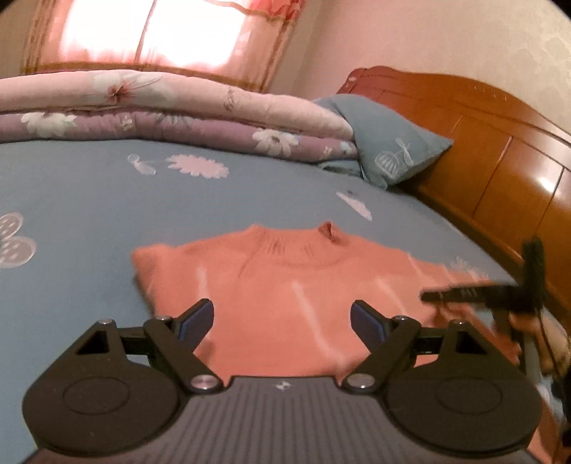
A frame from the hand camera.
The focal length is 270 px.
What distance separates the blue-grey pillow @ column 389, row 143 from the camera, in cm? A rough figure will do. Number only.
91
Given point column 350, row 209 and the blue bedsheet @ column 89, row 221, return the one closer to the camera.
blue bedsheet @ column 89, row 221
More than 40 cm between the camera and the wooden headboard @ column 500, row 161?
yes
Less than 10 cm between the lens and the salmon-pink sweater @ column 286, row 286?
no
